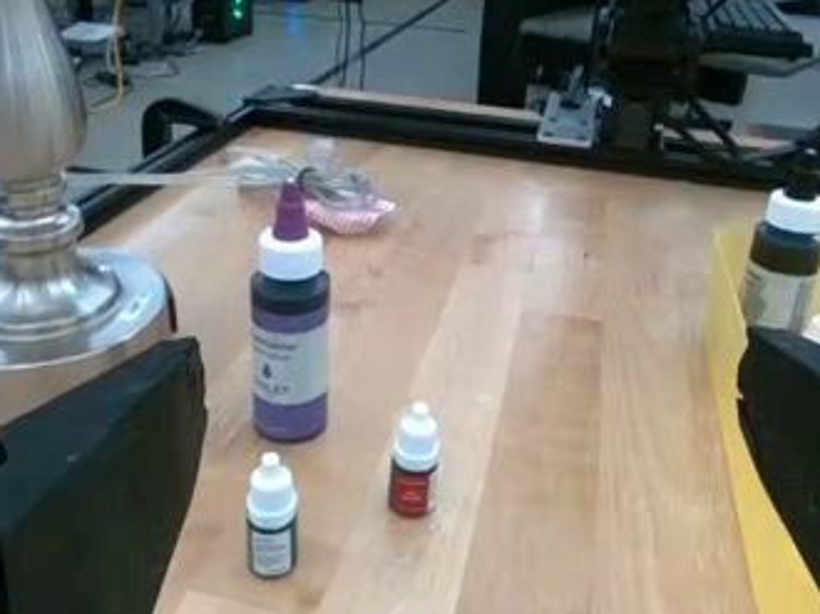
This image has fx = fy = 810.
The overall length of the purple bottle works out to 12 centimetres.
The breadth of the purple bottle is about 3 centimetres.
